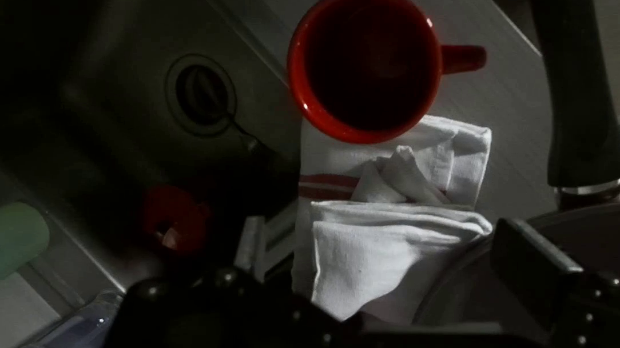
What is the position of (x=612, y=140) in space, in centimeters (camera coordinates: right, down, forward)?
(16.6, -1.8, 23.7)

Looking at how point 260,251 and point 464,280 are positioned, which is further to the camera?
point 464,280

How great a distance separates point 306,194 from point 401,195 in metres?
0.089

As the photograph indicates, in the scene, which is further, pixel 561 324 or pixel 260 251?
pixel 260 251

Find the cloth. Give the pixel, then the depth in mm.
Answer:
[371, 258], 313 mm

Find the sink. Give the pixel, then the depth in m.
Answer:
(120, 87), 0.626 m

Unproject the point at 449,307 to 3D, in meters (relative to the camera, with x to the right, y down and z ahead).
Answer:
(0.108, 0.104, 0.327)

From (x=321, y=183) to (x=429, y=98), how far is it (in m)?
0.142

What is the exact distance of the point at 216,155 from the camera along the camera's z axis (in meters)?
0.617

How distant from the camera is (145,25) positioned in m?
0.578

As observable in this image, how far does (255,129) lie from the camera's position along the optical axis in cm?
58.1

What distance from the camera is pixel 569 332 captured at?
0.090 m

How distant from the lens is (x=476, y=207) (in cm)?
33.7

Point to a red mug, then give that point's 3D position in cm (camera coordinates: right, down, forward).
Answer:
[369, 63], at (4.0, -7.5, 29.0)

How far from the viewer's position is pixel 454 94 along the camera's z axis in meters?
0.312

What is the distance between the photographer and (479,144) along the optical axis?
0.311 meters

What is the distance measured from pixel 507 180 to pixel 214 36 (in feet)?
1.317

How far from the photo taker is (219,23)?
539 mm

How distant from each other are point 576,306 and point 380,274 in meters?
0.223

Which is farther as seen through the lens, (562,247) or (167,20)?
(167,20)

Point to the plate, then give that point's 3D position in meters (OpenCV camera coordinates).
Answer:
(481,292), at (0.134, 0.093, 0.330)
